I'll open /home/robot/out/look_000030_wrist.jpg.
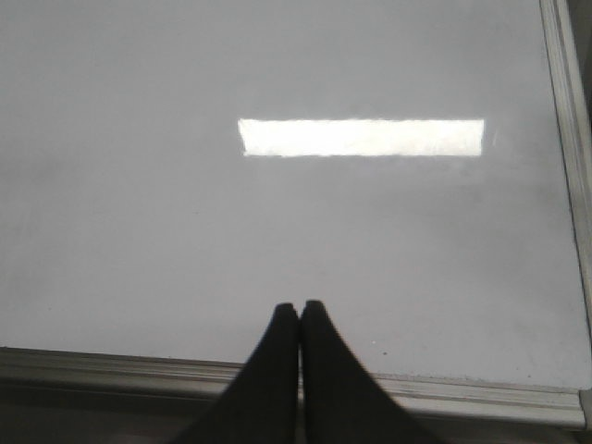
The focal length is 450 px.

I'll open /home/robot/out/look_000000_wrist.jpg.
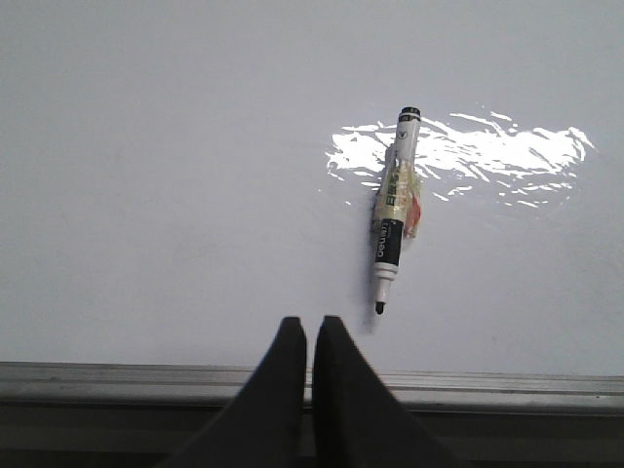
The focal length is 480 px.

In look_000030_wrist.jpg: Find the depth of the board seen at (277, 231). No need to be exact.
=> approximately 29 cm
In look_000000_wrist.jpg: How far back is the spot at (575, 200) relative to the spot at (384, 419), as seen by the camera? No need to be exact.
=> approximately 26 cm
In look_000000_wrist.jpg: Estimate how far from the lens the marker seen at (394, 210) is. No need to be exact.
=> approximately 30 cm
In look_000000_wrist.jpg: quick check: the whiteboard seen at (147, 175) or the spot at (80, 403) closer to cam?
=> the spot at (80, 403)
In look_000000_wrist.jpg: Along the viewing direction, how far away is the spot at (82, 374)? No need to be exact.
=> approximately 28 cm
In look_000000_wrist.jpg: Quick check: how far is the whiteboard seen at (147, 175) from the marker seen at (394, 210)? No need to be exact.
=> approximately 17 cm
